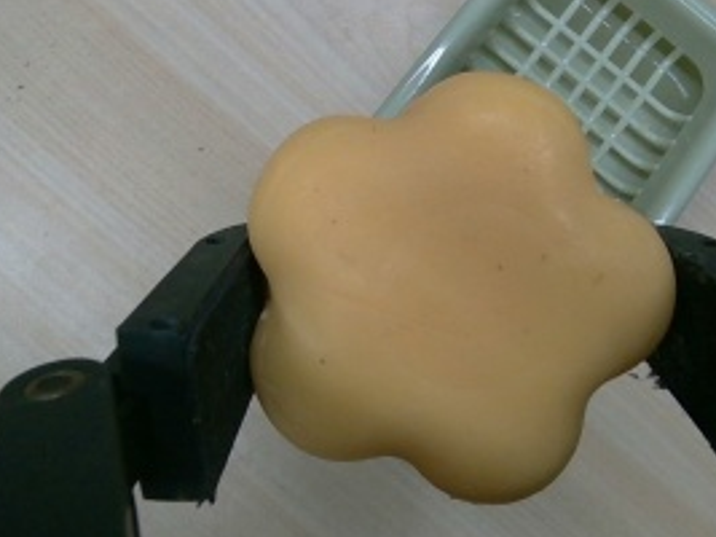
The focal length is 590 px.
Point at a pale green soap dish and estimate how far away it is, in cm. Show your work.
Position in the image: (580, 20)
Opposite edges: (467, 1), (706, 169)
Size in the image = √((706 − 467)² + (169 − 1)²) = 292 px
True size ≈ 8.6 cm
Depth = focal length × true size / size in the image = 590 × 8.6 / 292 = 17.4 cm
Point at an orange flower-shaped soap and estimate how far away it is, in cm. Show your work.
Position in the image: (470, 280)
Opposite edges: (459, 76), (467, 498)
Size in the image = √((467 − 459)² + (498 − 76)²) = 422 px
True size ≈ 5.6 cm
Depth = focal length × true size / size in the image = 590 × 5.6 / 422 = 7.8 cm
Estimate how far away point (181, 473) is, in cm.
6.9
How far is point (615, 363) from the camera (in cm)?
7.7
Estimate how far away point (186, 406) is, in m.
0.07
